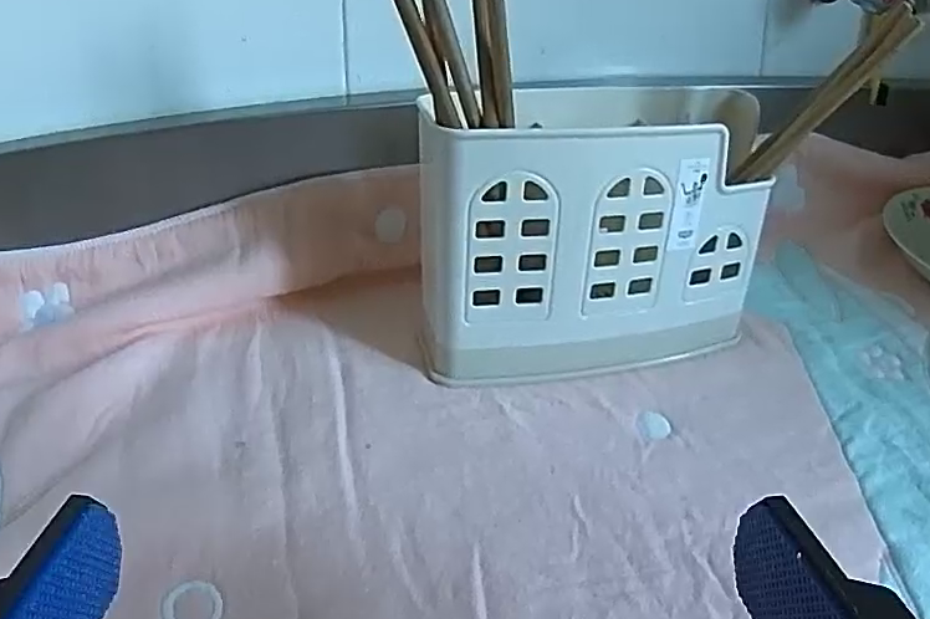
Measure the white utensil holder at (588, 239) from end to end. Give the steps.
Real span ≈ 15.7 cm
Edge pixels: (591, 88), (603, 371)
Span in the image = √((603 − 591)² + (371 − 88)²) = 283 px
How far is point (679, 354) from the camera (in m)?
0.428
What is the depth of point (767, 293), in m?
0.491
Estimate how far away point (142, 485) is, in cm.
33.5
